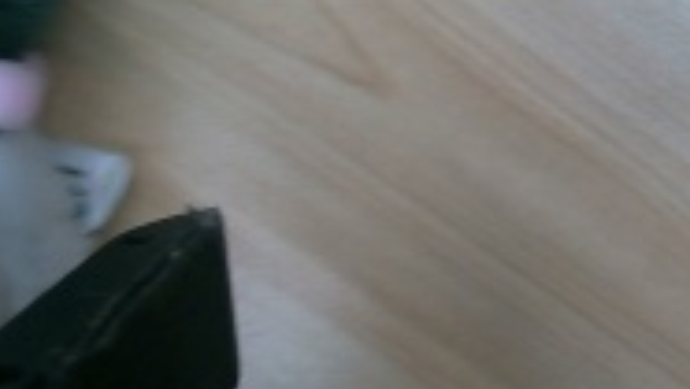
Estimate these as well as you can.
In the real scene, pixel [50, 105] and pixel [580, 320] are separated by 106 mm, point to point.
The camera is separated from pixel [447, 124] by 152 mm.
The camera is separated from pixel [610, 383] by 151 mm.
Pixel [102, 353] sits 73 mm from the camera.
